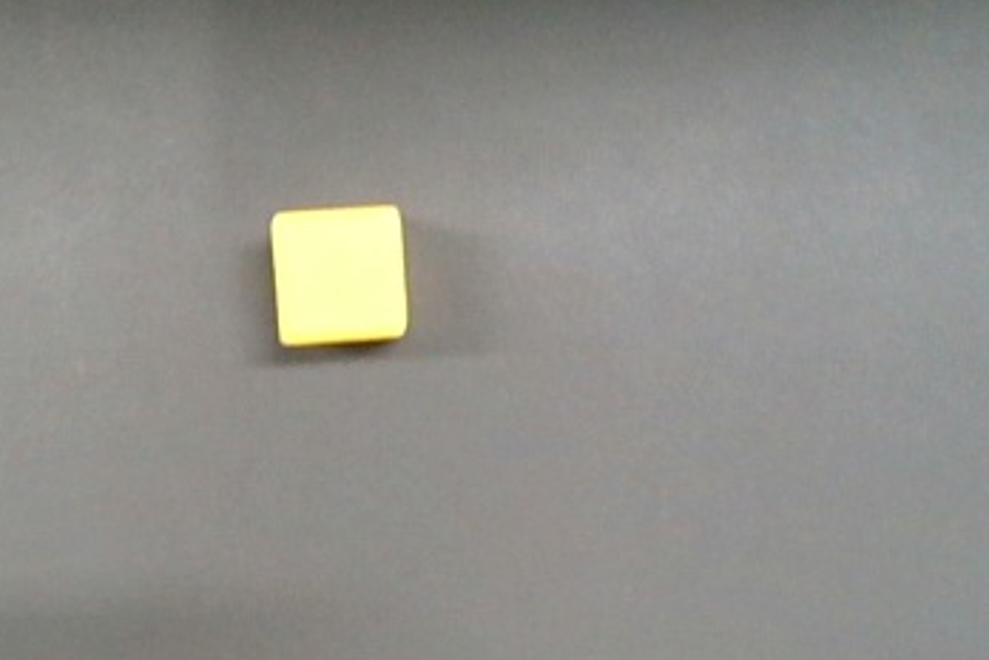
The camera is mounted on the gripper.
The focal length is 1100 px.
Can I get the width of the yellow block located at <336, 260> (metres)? ~0.050m
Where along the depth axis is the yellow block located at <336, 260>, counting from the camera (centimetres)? ~42.1cm
